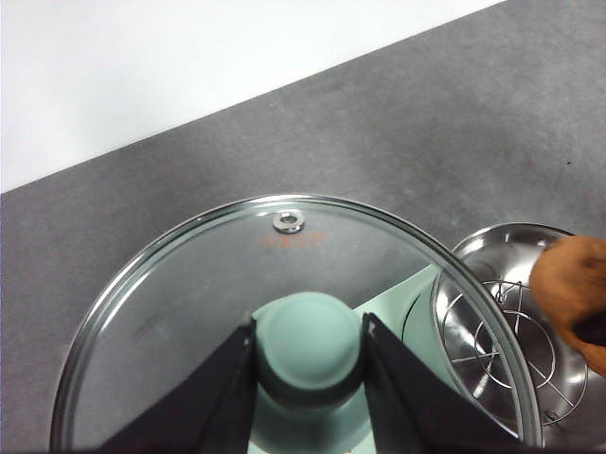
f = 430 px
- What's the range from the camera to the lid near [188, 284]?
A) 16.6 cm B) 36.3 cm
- A)
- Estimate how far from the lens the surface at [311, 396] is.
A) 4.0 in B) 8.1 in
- A)
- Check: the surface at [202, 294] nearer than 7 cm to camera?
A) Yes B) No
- B)
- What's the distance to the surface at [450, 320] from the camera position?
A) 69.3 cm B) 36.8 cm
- B)
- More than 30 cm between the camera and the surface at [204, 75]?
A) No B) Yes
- B)
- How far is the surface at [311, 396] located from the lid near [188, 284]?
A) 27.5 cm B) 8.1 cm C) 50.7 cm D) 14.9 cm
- B)
